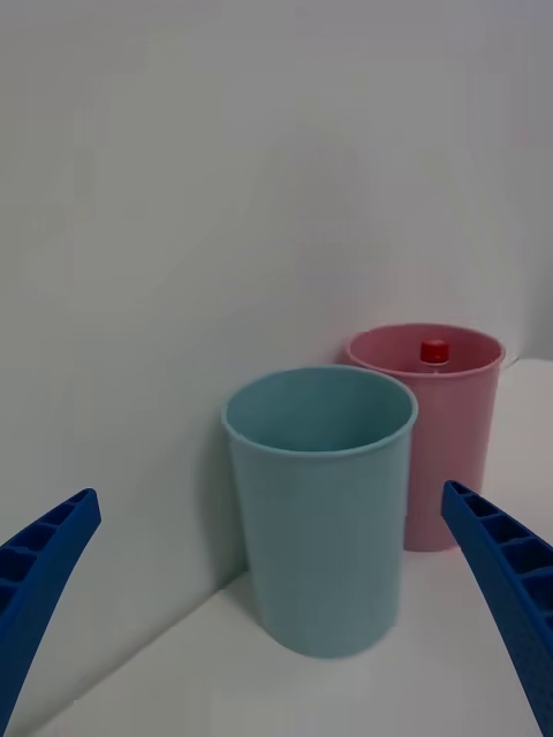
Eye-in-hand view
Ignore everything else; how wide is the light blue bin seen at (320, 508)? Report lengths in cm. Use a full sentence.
For the light blue bin seen at (320, 508), the width is 14.3 cm.
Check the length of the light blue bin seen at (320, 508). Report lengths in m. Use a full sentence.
The true length of the light blue bin seen at (320, 508), not its pixel size, is 0.271 m.
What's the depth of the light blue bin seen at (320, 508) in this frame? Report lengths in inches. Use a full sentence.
Measured from the camera, the light blue bin seen at (320, 508) is 13.4 in away.
